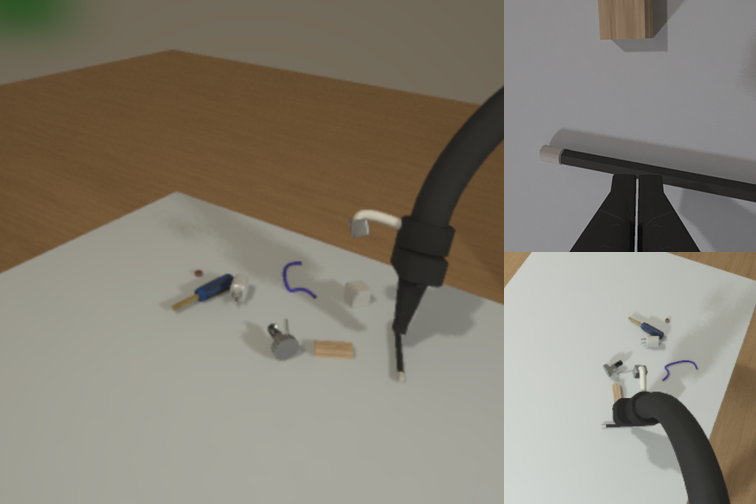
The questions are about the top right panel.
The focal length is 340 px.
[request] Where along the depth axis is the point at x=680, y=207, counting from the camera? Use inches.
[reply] 7.1 in
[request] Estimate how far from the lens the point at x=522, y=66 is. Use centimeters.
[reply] 19.1 cm
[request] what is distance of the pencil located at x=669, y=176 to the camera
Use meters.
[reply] 0.169 m
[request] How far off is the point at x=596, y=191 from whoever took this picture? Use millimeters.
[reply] 196 mm
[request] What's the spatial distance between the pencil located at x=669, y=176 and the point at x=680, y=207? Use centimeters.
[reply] 2.3 cm
